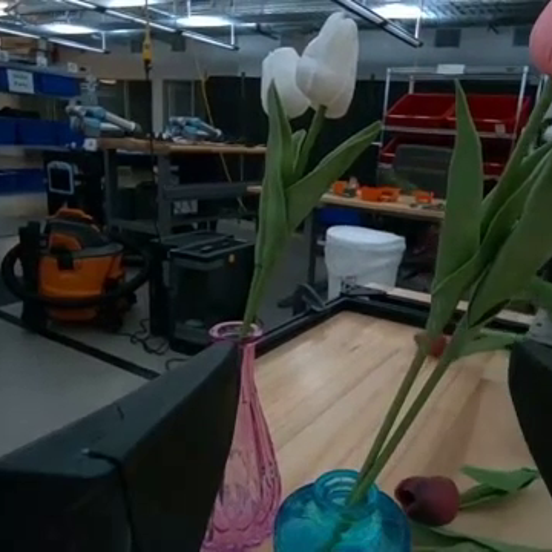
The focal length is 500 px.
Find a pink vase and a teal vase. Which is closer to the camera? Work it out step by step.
Pink vase: at (243, 523), depth ≈ 33.4 cm
Teal vase: at (313, 508), depth ≈ 25.8 cm
Depths: 25.8 < 33.4
Closer: teal vase
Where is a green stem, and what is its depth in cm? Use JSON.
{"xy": [321, 109], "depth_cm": 24.9}
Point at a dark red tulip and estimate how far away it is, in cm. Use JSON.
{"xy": [427, 496], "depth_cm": 35.7}
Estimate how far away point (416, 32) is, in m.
4.707
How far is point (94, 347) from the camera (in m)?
2.540
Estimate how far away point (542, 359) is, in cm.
9.5
